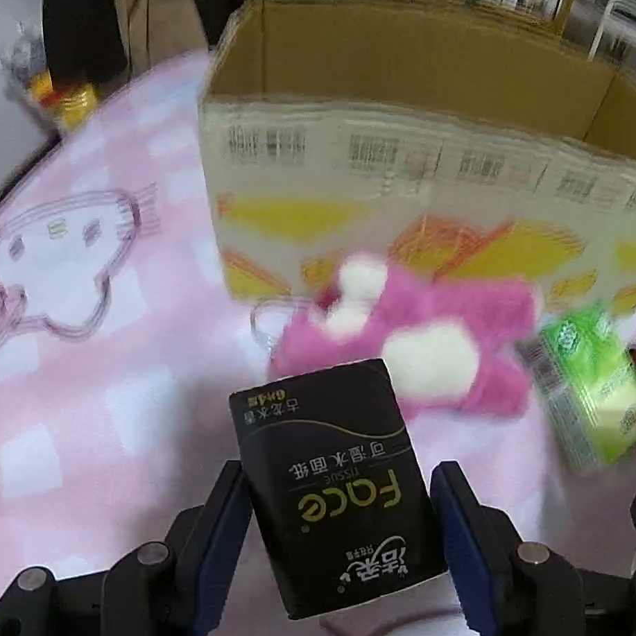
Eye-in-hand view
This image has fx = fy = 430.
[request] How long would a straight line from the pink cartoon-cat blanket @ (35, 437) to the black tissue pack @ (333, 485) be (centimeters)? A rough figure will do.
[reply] 16 cm.
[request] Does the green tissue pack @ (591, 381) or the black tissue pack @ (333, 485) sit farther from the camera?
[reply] The green tissue pack.
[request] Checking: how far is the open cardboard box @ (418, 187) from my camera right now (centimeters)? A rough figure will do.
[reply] 14 cm.
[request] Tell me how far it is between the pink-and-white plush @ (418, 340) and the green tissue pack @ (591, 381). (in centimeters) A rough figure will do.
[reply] 9 cm.
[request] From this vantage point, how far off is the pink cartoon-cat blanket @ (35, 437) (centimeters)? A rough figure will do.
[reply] 17 cm.
